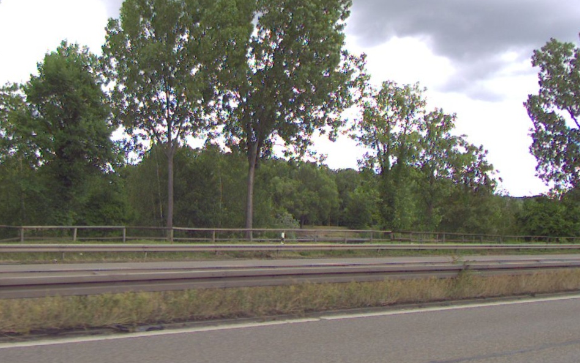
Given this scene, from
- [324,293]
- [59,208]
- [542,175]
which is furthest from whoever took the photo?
[542,175]

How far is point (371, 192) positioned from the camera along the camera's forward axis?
50919mm

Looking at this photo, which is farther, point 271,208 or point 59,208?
point 271,208

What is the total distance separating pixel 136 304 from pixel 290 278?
345 cm

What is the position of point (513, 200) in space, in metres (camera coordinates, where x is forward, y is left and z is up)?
(78.55, -26.19, -2.39)

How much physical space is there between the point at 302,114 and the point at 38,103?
15154 mm

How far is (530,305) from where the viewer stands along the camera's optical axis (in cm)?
1281

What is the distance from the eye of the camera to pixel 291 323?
31.3 ft

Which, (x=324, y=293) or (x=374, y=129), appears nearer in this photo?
(x=324, y=293)

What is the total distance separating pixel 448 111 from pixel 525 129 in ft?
79.2

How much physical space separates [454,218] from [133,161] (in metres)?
37.5

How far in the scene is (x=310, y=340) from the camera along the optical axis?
8136 mm

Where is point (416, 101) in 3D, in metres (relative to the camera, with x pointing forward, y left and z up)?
(51.19, -9.79, 5.98)

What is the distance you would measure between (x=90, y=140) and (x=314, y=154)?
54.7 ft

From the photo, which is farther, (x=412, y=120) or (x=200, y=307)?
(x=412, y=120)

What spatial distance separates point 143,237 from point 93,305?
2511cm

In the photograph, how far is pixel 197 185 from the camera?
139 feet

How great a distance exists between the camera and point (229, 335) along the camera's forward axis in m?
8.18

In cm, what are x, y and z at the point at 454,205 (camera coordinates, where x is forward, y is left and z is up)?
(6141, -1538, -231)

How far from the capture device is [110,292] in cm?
866

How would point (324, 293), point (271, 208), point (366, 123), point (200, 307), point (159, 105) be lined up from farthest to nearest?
1. point (366, 123)
2. point (271, 208)
3. point (159, 105)
4. point (324, 293)
5. point (200, 307)

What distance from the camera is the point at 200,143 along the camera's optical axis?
45747 mm

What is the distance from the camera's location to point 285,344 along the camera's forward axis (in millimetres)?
7687
